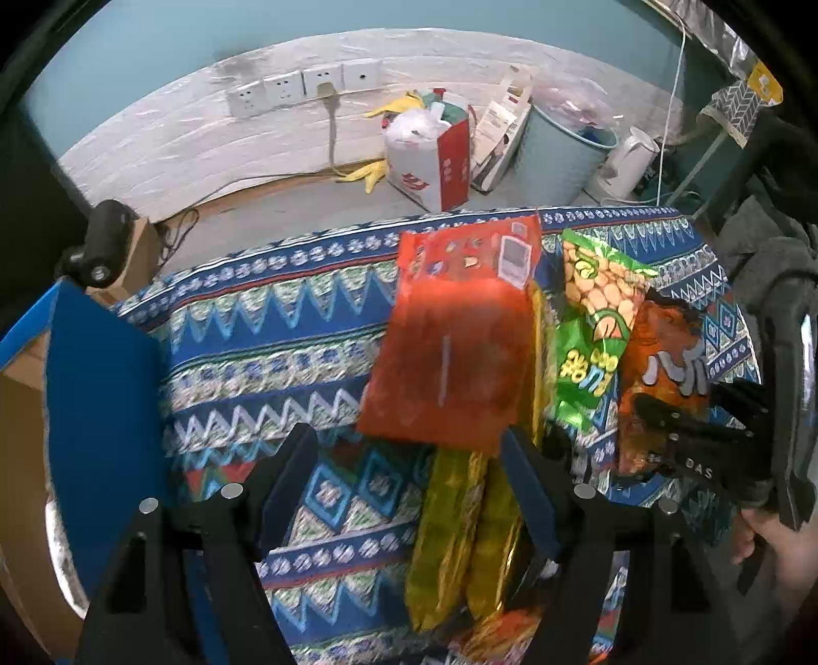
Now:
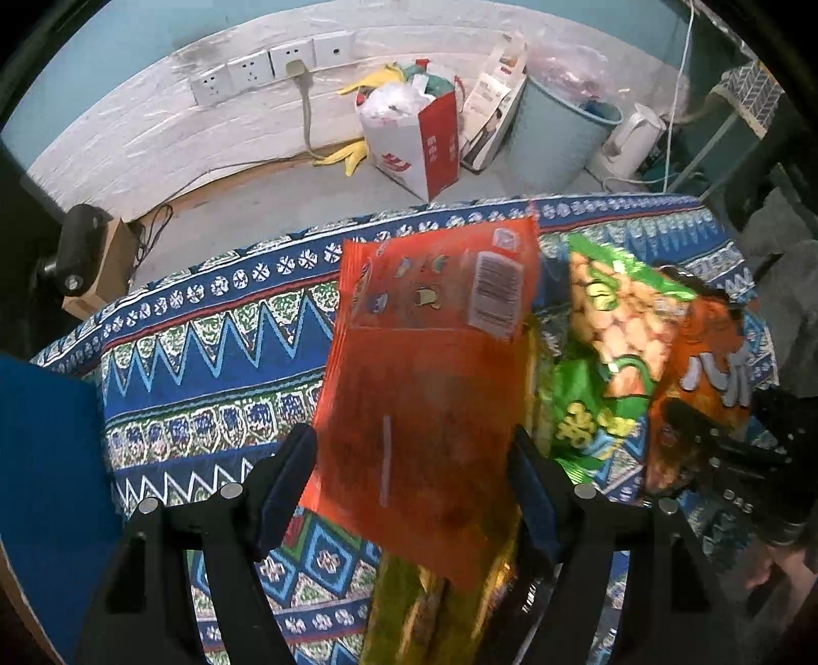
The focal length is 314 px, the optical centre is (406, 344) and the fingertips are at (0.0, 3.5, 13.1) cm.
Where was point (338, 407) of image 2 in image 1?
[403, 341]
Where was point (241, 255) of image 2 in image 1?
[318, 236]
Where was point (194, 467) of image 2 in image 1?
[265, 401]
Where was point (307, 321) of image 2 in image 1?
[371, 288]
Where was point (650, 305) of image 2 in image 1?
[622, 277]
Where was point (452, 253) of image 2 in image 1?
[485, 237]
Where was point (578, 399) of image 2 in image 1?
[574, 347]
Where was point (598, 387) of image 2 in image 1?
[588, 334]
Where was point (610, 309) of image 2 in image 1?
[592, 277]
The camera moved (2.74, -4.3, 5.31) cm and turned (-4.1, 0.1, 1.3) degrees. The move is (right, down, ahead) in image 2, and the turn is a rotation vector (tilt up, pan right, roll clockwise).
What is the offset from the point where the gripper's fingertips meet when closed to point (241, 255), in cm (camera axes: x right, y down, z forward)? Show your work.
In image 1: (318, 236)
Lens distortion: too large to triangulate
Estimated depth ≈ 16.0 cm
Right of the camera ≈ -9.7 cm
Down from the camera ≈ -5.2 cm
Offset = (right, down, depth) - fingertips = (-9.7, -5.2, 16.0) - (0.0, 3.5, 13.1) = (-9.7, -8.7, 2.9) cm
Would the fingertips close on that exact spot? no
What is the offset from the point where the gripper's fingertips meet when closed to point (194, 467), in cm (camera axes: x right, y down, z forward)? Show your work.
In image 1: (265, 401)
Lens distortion: too large to triangulate
Estimated depth ≈ 13.6 cm
Right of the camera ≈ -11.9 cm
Down from the camera ≈ 6.9 cm
Offset = (right, down, depth) - fingertips = (-11.9, 6.9, 13.6) - (0.0, 3.5, 13.1) = (-11.9, 3.4, 0.5) cm
Would the fingertips close on that exact spot? no
